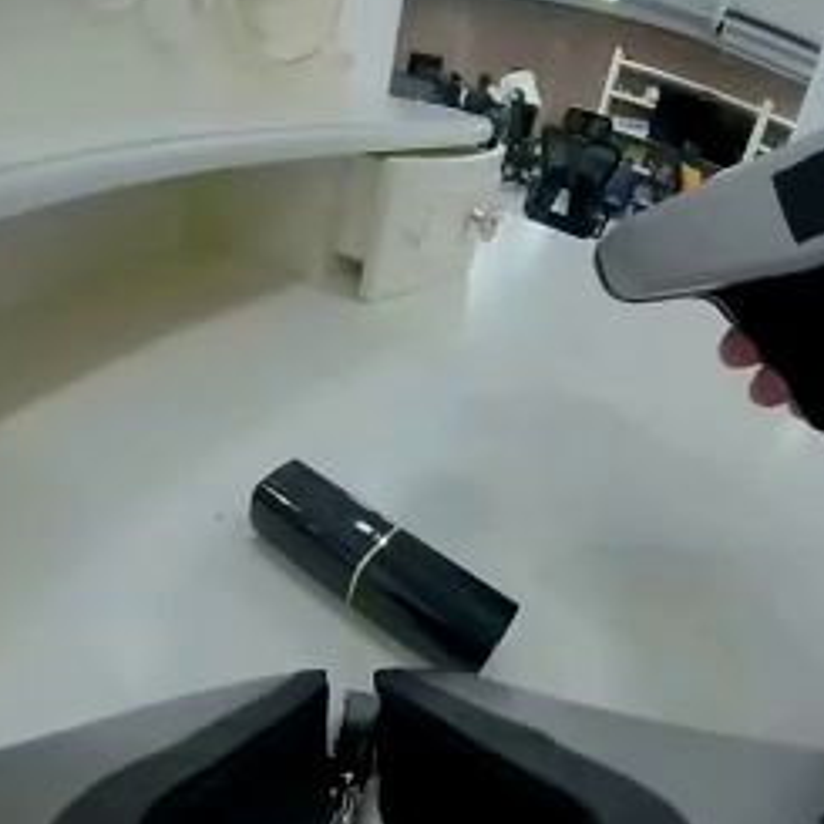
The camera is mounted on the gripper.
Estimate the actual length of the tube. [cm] 7.3 centimeters
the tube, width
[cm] 2.4 centimeters
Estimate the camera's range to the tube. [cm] 12.2 centimeters
